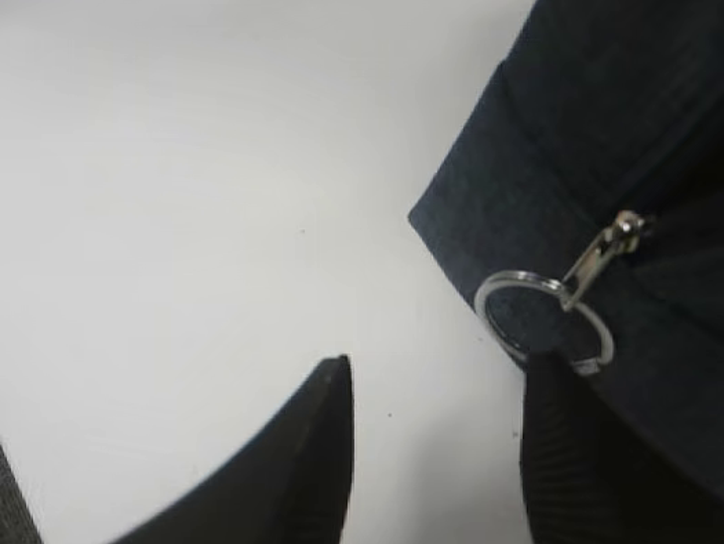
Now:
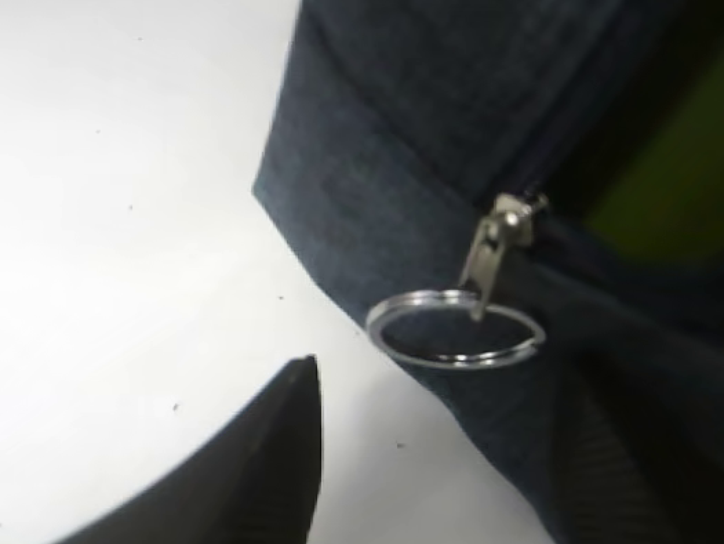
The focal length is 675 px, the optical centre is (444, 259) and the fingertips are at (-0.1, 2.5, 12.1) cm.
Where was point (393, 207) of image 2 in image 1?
[534, 225]
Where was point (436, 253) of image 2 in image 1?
[556, 261]
